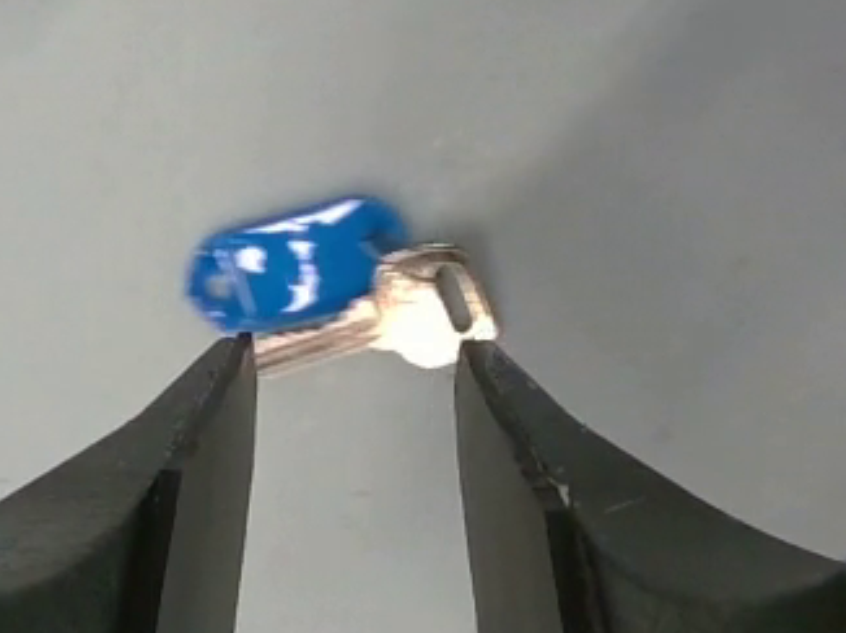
What direction should the gripper shift laterally to get farther from the blue key?
Options: right | left
Answer:
right
Does forward motion of 3cm put the gripper's fingertips on the near side of the point level with the blue key?
Options: No | Yes
Answer:
Yes
